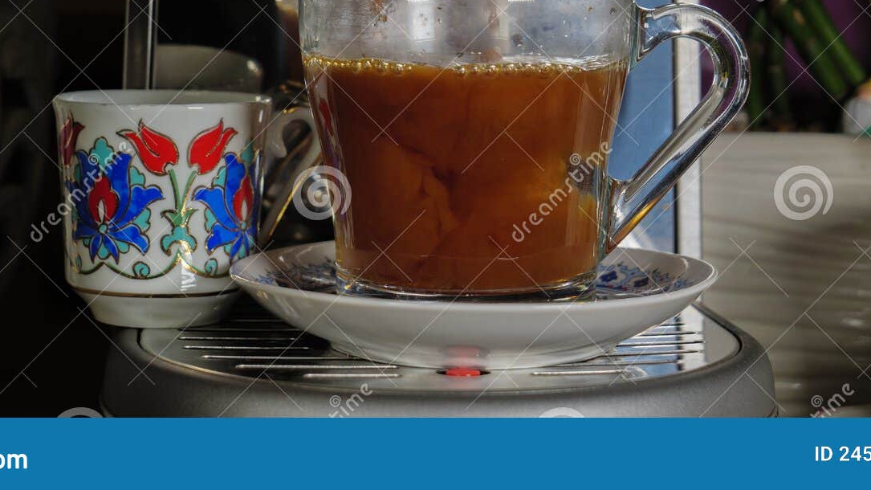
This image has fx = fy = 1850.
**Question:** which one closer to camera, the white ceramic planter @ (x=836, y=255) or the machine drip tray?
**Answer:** the machine drip tray

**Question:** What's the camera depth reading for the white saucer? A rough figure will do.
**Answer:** 18 inches

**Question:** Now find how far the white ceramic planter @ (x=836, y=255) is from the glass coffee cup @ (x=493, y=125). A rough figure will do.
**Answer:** 6 inches

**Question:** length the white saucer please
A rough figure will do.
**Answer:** 4 inches

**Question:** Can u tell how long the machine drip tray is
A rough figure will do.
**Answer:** 6 inches

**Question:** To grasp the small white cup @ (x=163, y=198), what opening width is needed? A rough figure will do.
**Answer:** 2 inches

